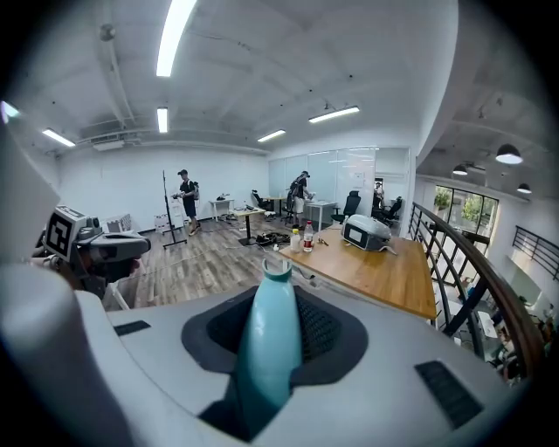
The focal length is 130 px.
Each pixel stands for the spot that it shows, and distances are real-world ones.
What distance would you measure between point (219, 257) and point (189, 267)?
0.568m

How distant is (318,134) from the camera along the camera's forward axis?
3.875 metres

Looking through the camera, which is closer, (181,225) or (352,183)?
(352,183)

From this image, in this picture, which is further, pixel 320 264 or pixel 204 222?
pixel 204 222

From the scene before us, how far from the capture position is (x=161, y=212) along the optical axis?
3631mm

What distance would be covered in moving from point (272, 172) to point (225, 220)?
9.895ft

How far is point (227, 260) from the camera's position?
2.226 metres

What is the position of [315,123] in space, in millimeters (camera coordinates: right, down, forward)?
(1295, -3377, 3793)

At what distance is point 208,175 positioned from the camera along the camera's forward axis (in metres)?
4.472

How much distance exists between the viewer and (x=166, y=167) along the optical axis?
11.408 ft

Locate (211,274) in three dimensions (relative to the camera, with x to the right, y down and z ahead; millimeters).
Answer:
(-1014, 805, 1827)

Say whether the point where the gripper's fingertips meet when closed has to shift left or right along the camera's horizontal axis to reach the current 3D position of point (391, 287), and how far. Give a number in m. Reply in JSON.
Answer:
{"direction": "right", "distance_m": 0.610}

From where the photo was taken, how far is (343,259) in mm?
841

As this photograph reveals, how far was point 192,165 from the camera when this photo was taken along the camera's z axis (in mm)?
4042

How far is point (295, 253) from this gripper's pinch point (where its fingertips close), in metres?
0.883

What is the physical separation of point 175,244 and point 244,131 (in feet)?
15.791

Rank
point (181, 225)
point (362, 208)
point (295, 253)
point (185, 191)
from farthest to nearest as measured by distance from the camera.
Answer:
point (181, 225)
point (362, 208)
point (185, 191)
point (295, 253)

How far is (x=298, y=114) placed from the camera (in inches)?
141.59

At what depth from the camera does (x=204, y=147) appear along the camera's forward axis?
4.162 m

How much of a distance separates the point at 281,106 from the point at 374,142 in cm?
299.0

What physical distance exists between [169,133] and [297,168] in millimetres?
4663

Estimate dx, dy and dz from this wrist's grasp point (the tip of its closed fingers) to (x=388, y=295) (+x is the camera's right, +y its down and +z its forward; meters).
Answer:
(0.549, 0.307, 0.378)

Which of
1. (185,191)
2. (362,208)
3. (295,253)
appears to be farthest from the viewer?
(362,208)

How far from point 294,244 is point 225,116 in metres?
5.026

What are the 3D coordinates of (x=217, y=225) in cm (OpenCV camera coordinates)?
(-205.0, 11.5, 421.5)

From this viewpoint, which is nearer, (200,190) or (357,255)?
(357,255)

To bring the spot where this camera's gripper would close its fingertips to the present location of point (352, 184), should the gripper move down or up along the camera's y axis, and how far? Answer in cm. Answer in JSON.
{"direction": "up", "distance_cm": 116.6}
